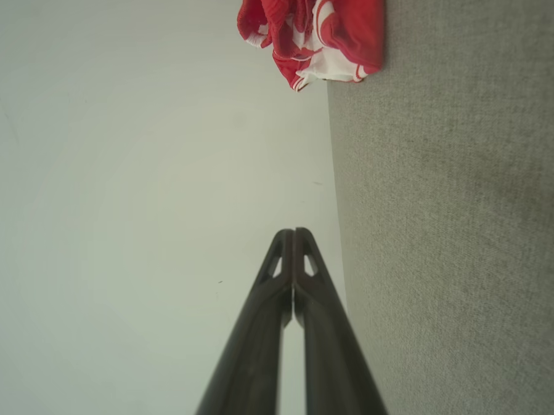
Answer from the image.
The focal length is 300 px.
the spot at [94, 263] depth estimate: 22.9 inches
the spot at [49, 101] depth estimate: 19.7 inches
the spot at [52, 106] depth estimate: 19.8 inches
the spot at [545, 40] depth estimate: 3.3 inches
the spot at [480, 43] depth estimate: 4.4 inches
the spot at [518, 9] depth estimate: 3.7 inches
